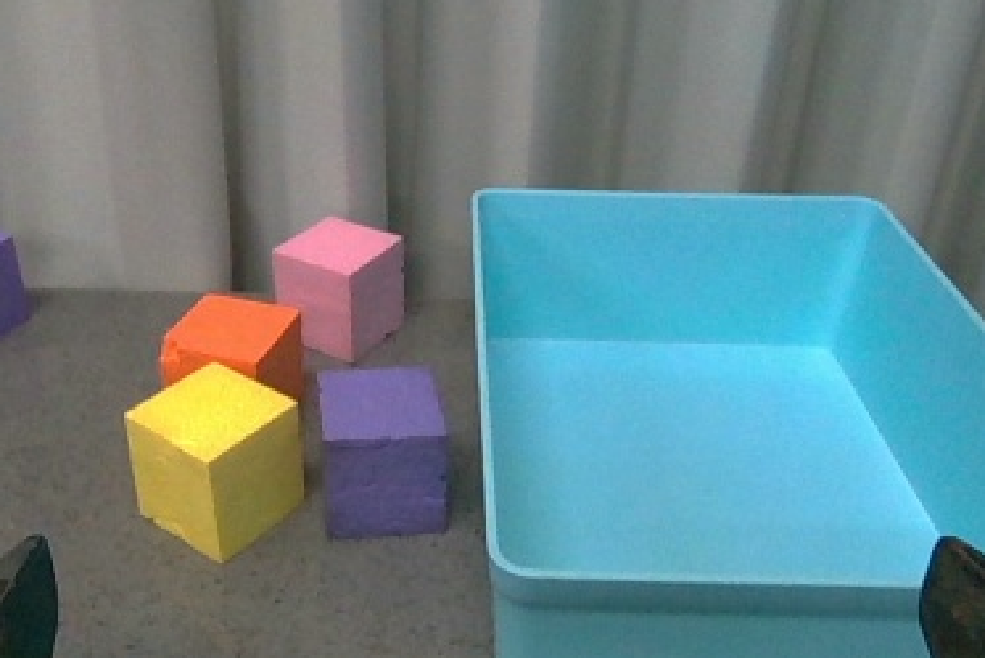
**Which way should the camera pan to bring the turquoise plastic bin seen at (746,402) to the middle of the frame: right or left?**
right

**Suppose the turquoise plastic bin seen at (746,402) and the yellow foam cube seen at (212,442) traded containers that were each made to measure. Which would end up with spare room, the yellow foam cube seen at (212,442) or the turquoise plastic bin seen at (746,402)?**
the yellow foam cube

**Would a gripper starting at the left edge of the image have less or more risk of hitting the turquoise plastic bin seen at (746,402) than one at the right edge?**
less

